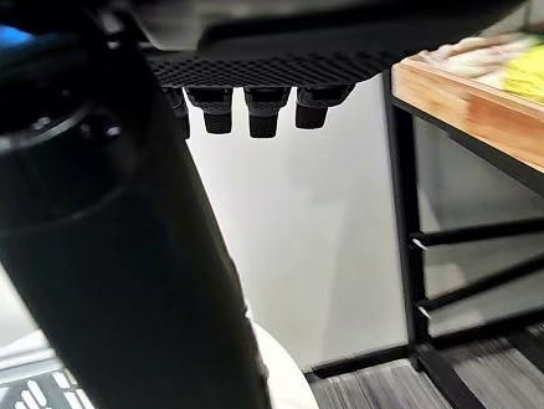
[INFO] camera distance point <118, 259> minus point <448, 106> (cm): -50.1
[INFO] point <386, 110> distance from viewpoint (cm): 74.3
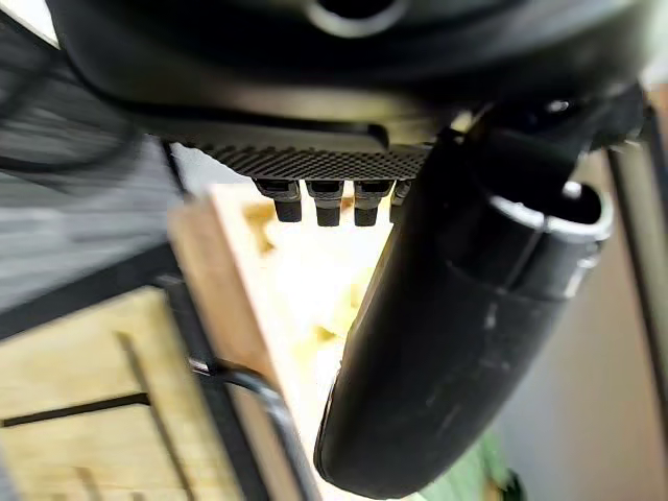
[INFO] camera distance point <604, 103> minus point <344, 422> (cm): -3.0
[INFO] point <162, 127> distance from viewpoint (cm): 6.0
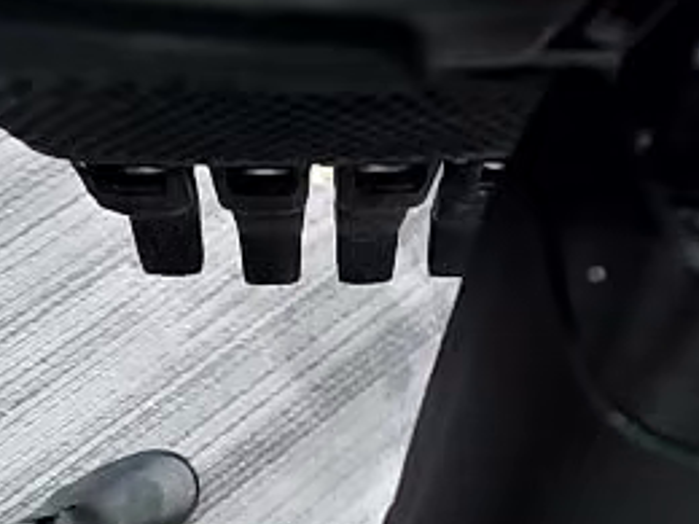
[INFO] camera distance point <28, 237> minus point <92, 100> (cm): 53.1
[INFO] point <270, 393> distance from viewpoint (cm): 62.7
